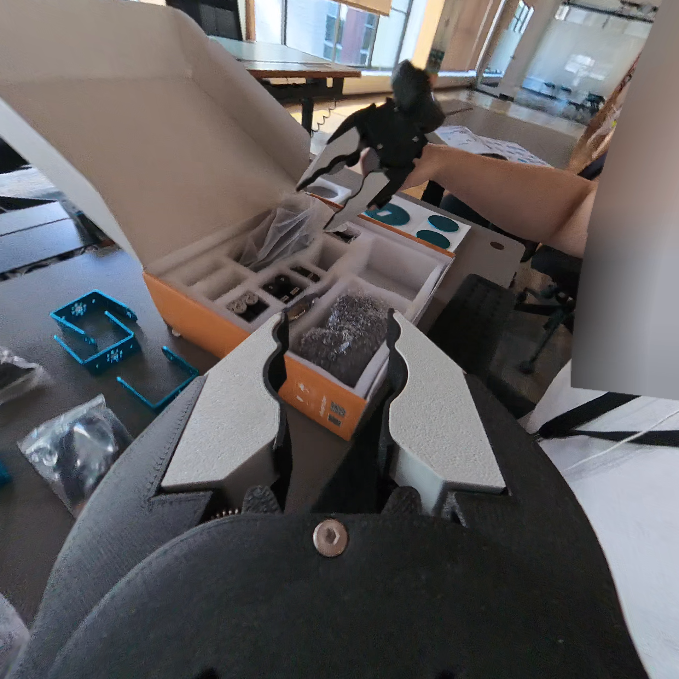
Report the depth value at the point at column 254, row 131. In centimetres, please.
About 50.5 cm
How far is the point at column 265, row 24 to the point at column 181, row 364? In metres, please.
About 5.164 m
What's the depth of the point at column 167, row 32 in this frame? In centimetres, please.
About 45.4 cm
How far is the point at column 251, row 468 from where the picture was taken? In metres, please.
About 0.067 m
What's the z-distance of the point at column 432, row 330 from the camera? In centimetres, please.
About 43.4 cm
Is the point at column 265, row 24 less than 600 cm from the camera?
Yes
